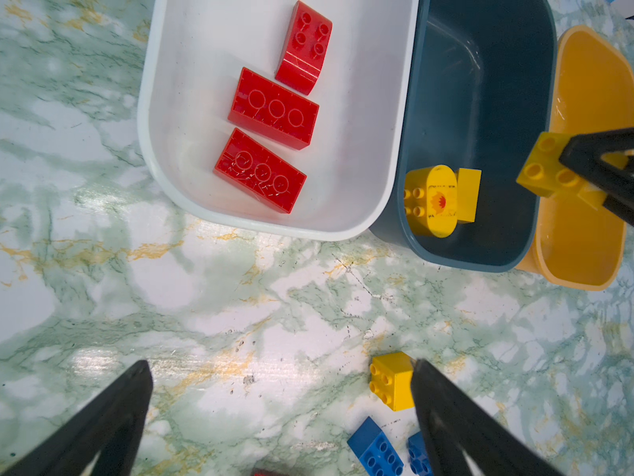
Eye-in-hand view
Dragging the mouse pointer from the blue lego at column 370, row 445 to the red lego brick at column 270, row 110 in this image, which way would it move, left or right? Left
If the photo were rotated 90 degrees counterclockwise, would the blue lego at column 370, row 445 appear above or below the red lego brick at column 270, row 110? Above
Gust hitting the white tub at column 209, row 37 on its outward-facing side: would it move left or right in the photo? Right
